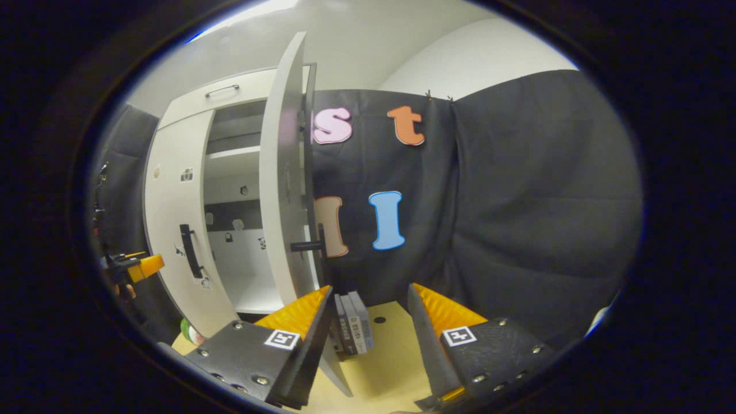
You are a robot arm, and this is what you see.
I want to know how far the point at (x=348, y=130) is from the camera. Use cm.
Maybe 89 centimetres.
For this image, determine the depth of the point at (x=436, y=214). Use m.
About 0.97 metres.
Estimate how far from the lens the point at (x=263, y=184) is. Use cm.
13 centimetres, roughly.
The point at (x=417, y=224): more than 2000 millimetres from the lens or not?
no
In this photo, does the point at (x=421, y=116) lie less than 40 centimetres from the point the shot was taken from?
no
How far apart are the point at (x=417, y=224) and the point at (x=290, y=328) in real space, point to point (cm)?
Around 95 centimetres, point to point.
